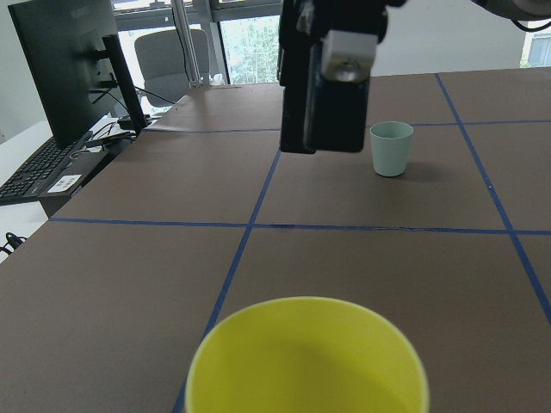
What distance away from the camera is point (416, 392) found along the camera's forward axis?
0.13m

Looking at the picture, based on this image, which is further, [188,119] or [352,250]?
[188,119]

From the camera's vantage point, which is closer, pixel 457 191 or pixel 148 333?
pixel 148 333

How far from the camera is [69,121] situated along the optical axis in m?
0.96

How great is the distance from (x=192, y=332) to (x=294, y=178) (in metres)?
0.39

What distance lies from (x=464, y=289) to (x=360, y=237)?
16.5cm

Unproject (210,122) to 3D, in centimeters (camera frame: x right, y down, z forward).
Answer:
(-17.7, -23.3, 108.6)

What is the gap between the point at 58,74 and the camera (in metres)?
0.92

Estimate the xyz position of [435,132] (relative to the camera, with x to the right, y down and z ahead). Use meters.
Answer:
(0.358, -0.171, 0.896)

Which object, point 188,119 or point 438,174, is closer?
point 438,174

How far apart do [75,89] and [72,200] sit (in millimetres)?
341

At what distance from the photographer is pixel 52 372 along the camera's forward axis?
0.47 m

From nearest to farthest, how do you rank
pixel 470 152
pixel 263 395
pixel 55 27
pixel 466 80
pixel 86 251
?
pixel 263 395, pixel 86 251, pixel 470 152, pixel 55 27, pixel 466 80

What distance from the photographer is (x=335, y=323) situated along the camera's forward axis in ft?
0.53

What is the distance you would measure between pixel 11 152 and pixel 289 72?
1344mm

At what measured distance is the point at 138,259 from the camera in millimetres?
630

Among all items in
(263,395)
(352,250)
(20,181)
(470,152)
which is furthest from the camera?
(20,181)

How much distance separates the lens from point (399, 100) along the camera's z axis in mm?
1080

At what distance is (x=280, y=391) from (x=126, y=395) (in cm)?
34.3

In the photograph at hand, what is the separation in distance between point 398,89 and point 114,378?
1030 millimetres

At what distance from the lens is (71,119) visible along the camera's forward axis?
97.5cm

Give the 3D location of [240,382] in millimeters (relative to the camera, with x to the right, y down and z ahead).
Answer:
(-14, 68, 155)

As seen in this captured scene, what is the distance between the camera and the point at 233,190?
77.4cm
